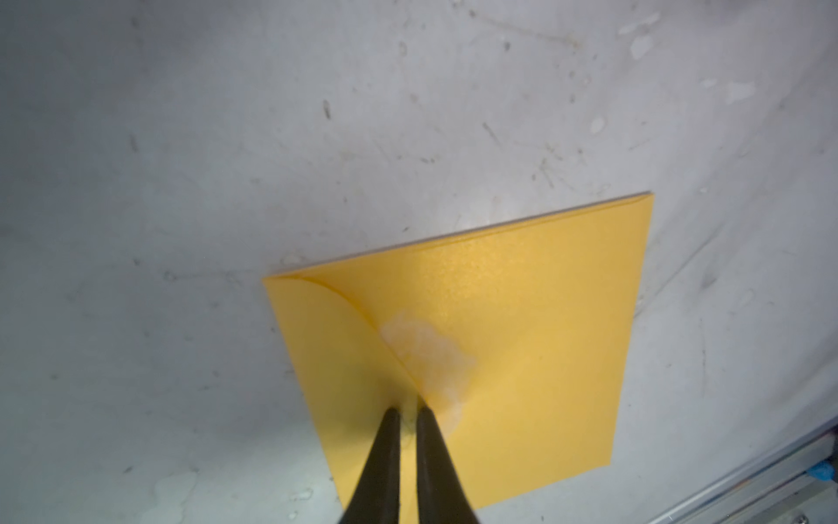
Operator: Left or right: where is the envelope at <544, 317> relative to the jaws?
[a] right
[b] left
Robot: [a]
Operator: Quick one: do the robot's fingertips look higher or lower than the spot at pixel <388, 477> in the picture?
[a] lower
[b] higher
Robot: [b]
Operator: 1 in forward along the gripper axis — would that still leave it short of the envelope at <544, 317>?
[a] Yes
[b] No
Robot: [b]
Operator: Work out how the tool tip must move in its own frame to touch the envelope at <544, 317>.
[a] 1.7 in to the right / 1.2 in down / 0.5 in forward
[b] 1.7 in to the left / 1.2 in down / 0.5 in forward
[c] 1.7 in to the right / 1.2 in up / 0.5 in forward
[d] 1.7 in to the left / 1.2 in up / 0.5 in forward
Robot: [c]
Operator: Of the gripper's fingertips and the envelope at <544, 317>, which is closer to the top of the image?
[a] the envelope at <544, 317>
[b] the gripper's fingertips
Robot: [a]
